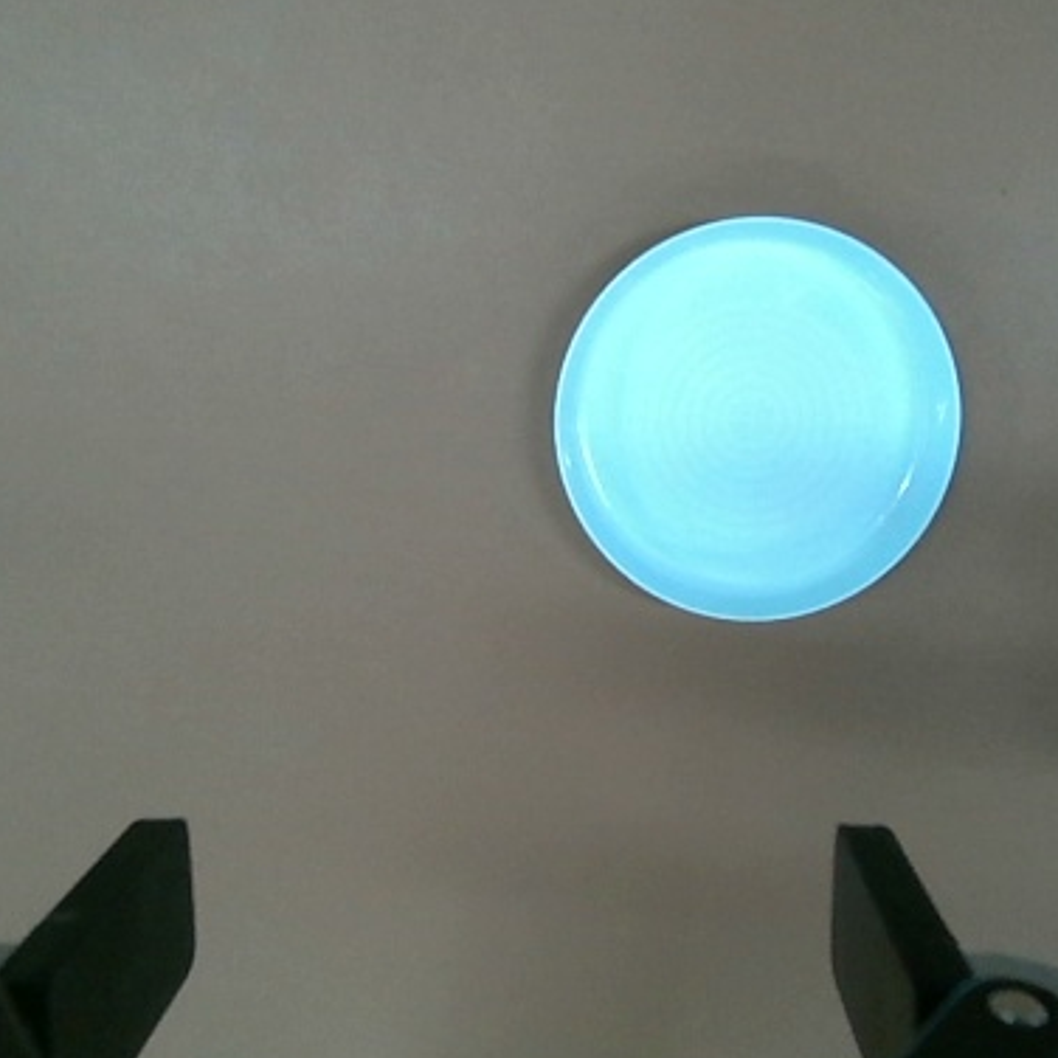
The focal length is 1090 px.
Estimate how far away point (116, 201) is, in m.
0.50
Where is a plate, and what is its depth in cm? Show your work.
Location: (755, 412)
Edge pixels: (555, 419), (960, 419)
Size in the image = 960 - 555 = 405 px
Physical size: about 18.6 cm
Depth = focal length * physical size / size in the image = 1090 * 18.6 / 405 = 50.1 cm
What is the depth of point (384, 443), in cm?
51.8
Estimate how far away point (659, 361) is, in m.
0.51
